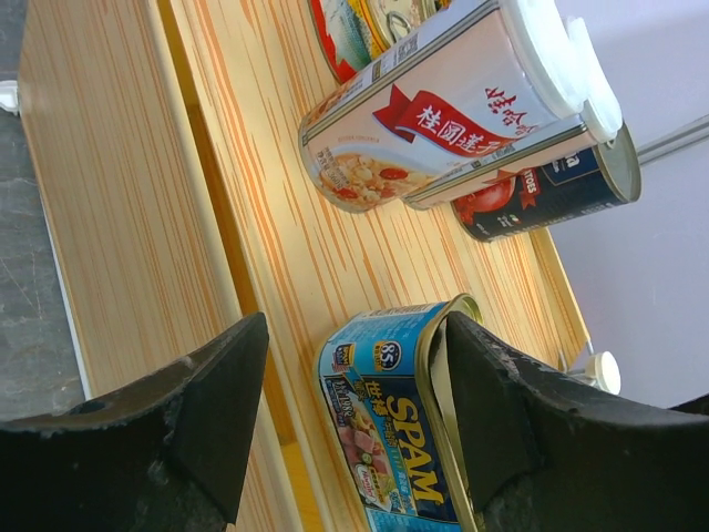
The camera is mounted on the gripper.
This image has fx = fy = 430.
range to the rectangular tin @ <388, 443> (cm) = 14.5
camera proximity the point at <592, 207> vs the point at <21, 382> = point at <592, 207>
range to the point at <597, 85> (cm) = 21.6
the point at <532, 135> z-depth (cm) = 21.7
